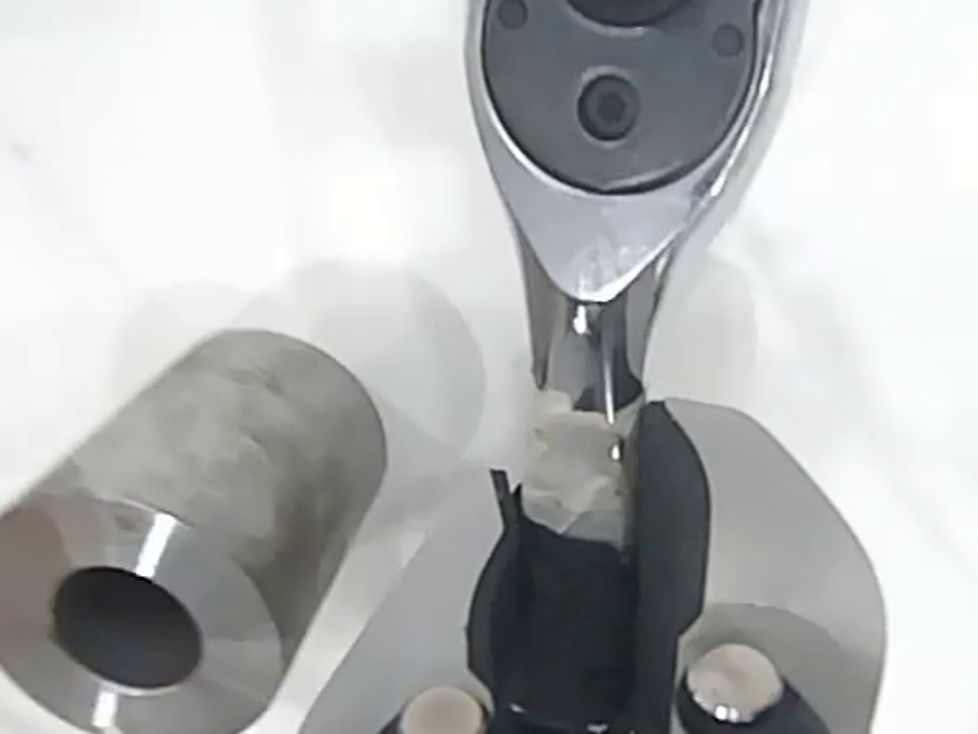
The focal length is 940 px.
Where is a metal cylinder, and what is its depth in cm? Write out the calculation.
Pixel: (135, 563)
Edge pixels: (99, 431), (292, 655)
Size in pixels = √((292 - 99)² + (655 - 431)²) = 296 px
Physical size ≈ 3.4 cm
Depth = focal length × physical size / size in pixels = 940 × 3.4 / 296 = 10.8 cm
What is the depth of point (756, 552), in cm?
9.9
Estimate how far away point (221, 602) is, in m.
0.104
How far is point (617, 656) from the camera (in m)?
0.114
